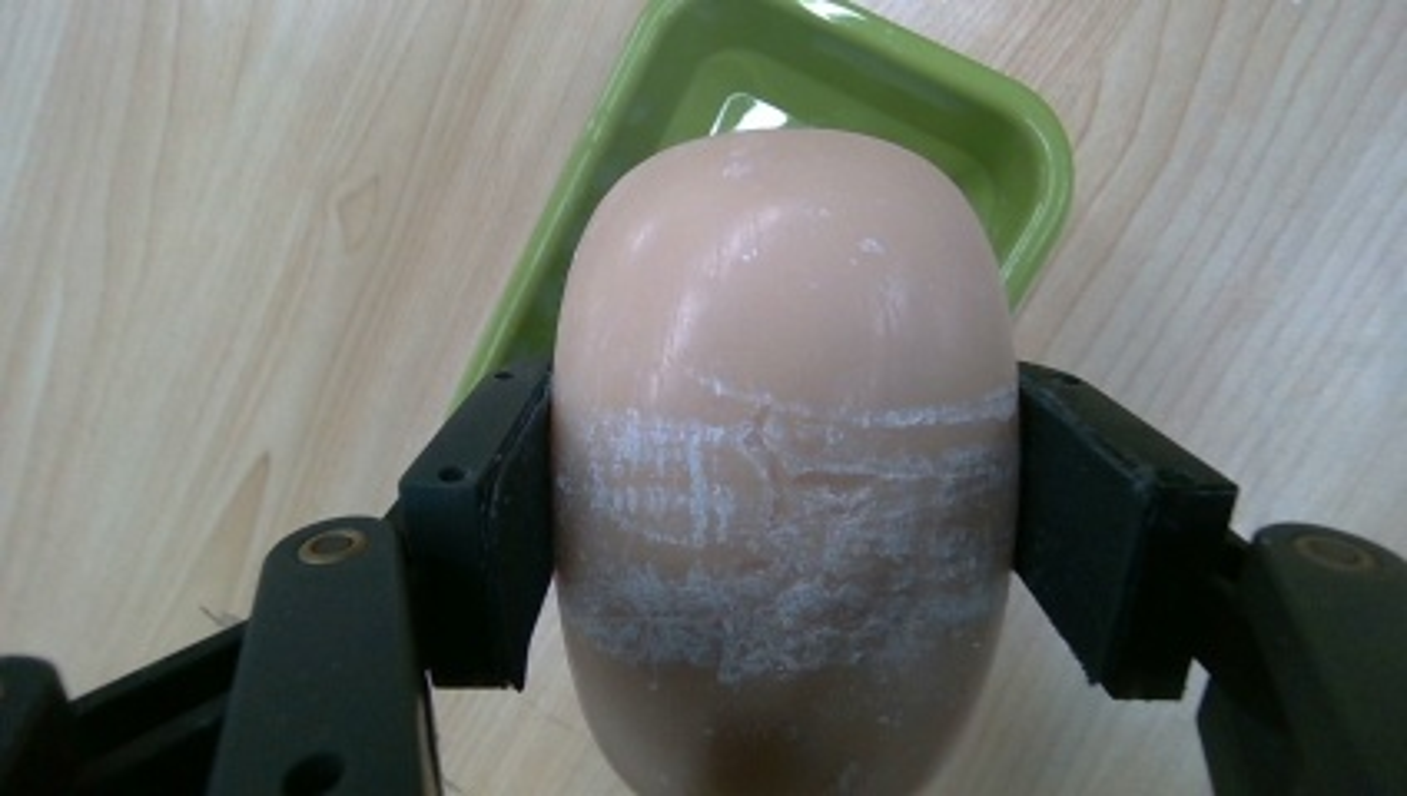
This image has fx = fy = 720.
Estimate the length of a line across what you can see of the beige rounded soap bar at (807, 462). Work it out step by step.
True size ≈ 5.0 cm
Edge pixels: (555, 462), (1017, 462)
Apparent size = 1017 − 555 = 462 px
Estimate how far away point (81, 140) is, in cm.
20.5
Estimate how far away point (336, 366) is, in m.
0.20
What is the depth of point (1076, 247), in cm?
16.5
